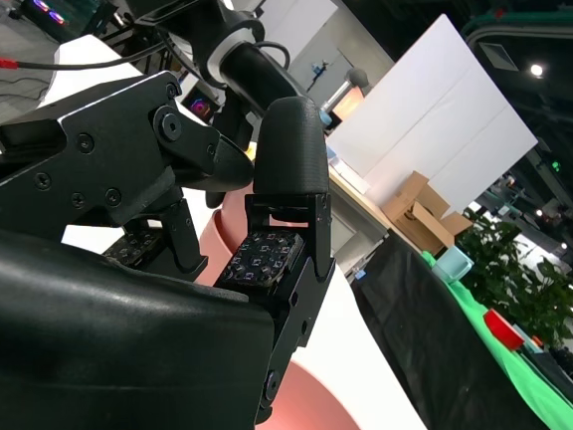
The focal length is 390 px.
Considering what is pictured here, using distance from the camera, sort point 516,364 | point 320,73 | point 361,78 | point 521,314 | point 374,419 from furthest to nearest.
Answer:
point 320,73
point 521,314
point 361,78
point 516,364
point 374,419

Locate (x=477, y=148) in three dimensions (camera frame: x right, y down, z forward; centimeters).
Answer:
(107.9, -37.5, 223.2)

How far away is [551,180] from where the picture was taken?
451.3cm

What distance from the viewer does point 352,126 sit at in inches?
81.57

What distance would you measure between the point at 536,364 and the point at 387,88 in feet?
4.751

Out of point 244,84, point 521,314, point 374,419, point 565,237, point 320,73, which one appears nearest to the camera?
point 244,84

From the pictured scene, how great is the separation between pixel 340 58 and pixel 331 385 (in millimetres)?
4301

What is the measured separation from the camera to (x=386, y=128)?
82.84 inches

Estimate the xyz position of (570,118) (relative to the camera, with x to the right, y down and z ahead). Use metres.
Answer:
(2.690, -0.910, 3.725)

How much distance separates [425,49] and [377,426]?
2012 millimetres

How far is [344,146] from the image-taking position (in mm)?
2097

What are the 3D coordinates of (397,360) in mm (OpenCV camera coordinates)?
(265, 349, 930)

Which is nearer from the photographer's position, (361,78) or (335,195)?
(335,195)

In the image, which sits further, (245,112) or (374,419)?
(374,419)

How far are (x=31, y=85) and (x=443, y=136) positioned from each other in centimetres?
222.4

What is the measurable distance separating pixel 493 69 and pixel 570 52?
2.967 ft

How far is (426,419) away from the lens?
0.822m

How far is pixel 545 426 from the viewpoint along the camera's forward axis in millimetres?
686

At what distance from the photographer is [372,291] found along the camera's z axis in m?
1.088

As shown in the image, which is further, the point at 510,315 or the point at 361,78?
the point at 510,315

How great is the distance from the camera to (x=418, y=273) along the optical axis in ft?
3.361

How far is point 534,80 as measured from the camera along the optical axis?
149.34 inches

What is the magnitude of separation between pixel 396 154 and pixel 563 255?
3.781 meters
